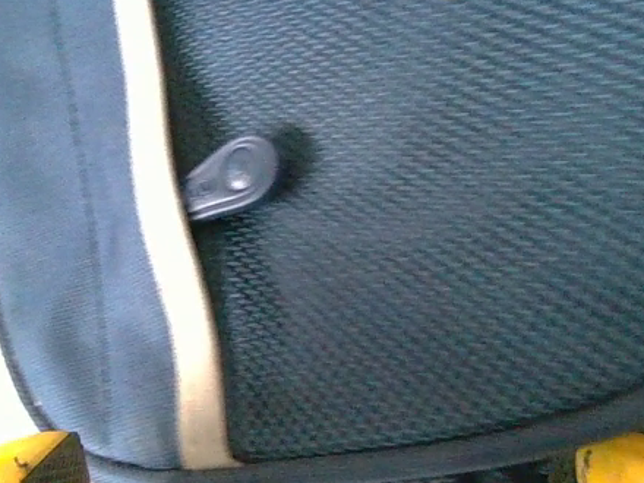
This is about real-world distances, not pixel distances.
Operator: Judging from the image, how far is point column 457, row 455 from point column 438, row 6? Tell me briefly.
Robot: 67 millimetres or so.
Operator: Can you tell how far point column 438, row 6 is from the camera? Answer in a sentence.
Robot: Its depth is about 88 millimetres.
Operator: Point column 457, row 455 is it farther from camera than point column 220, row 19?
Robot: no
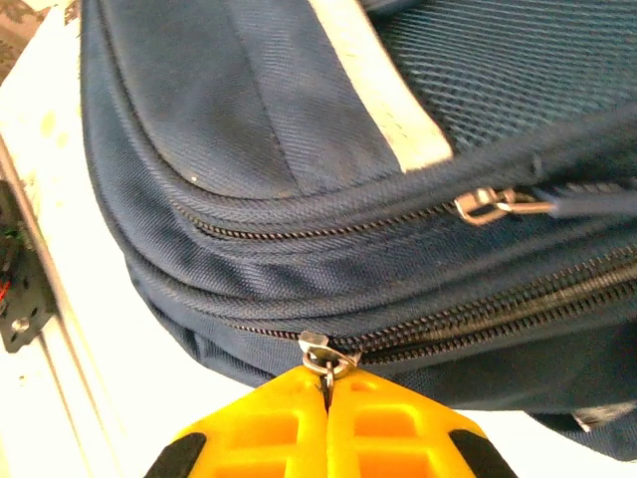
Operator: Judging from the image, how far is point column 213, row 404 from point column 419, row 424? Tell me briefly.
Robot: 227 millimetres or so.
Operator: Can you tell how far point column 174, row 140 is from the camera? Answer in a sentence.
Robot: Its depth is about 94 millimetres.
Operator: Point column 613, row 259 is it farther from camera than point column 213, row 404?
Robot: no
